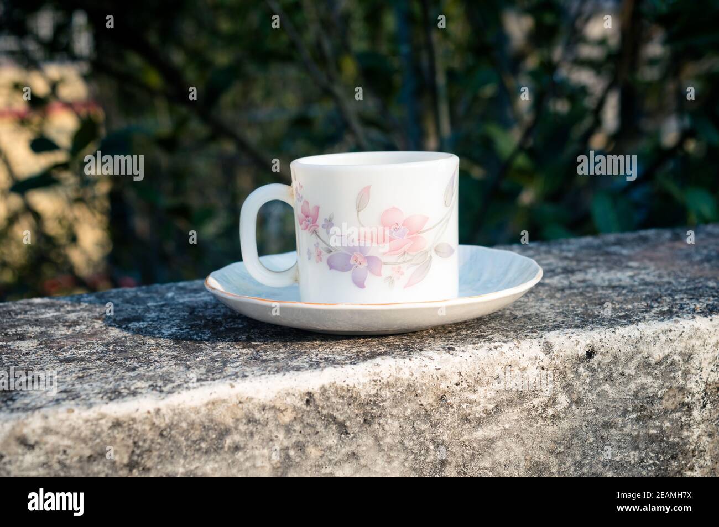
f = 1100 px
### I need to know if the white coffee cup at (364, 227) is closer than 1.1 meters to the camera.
yes

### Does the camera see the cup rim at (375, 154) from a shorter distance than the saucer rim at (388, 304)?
no

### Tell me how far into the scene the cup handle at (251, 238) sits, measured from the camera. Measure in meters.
roughly 0.484 meters

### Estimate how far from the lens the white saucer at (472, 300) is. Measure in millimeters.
roughly 427 millimeters

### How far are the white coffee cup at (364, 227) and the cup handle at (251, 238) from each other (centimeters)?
roughly 6.1 centimeters

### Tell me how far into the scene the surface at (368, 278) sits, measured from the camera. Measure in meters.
roughly 0.450 meters

